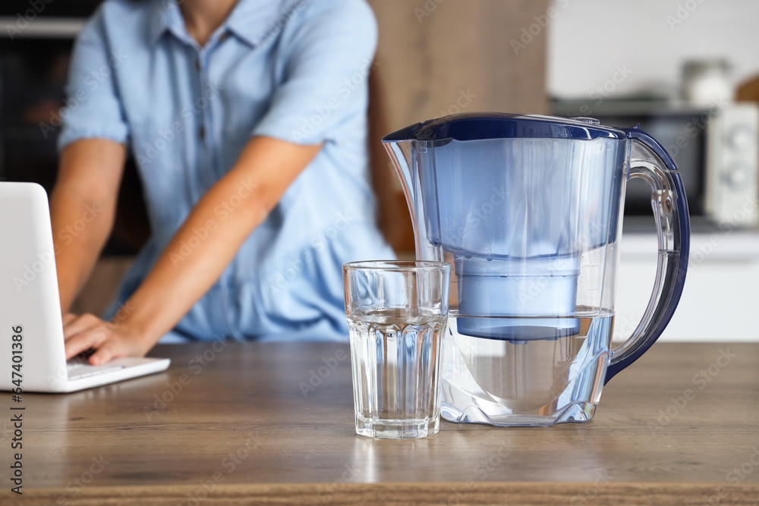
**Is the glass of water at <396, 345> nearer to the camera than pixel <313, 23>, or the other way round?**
glass of water at <396, 345>

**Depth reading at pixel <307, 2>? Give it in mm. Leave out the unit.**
1533

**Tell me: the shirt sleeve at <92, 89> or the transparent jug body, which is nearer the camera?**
transparent jug body

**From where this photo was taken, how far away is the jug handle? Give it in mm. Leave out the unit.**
852

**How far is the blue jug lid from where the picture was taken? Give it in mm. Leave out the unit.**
797

